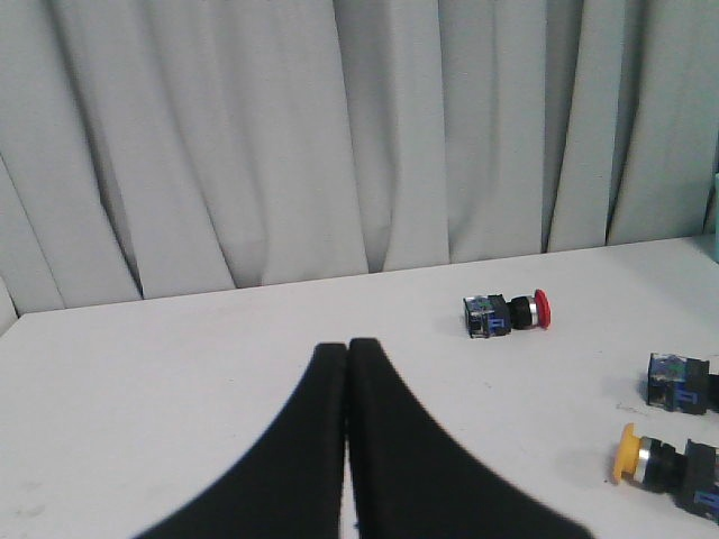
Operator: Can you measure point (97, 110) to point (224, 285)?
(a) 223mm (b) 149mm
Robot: a
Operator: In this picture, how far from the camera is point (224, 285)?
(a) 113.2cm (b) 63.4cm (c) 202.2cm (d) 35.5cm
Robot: b
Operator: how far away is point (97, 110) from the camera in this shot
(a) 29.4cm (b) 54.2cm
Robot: b
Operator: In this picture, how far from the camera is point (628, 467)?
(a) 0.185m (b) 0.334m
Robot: b
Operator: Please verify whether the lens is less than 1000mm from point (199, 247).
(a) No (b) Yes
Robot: b
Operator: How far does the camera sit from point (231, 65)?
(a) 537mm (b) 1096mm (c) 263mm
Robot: a
